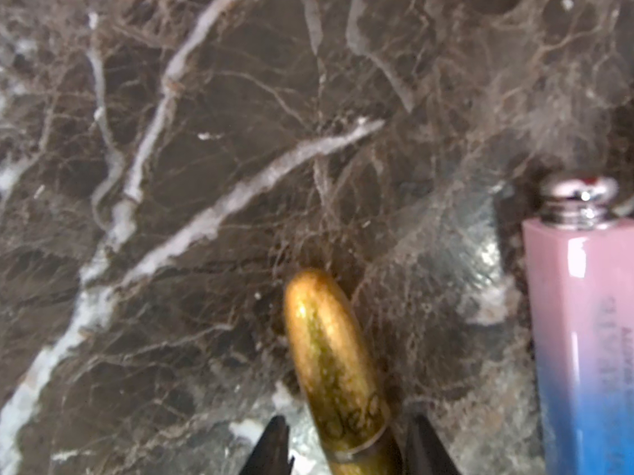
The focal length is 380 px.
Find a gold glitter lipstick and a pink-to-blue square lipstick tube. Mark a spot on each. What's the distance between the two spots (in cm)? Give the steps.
Gold glitter lipstick: pixel (333, 363), depth ~ 8.9 cm
Pink-to-blue square lipstick tube: pixel (588, 269), depth ~ 8.4 cm
Difference in the image plane ~ 6.1 cm
Depth difference = 8.9 - 8.4 = 0.5 cm
Total distance = sqrt(difference in the image plane**2 + depth difference**2) = sqrt(6.1**2 + 0.5**2) = 6.1 cm
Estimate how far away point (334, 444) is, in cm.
9.1
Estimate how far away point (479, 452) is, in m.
0.110
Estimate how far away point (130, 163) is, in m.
0.102
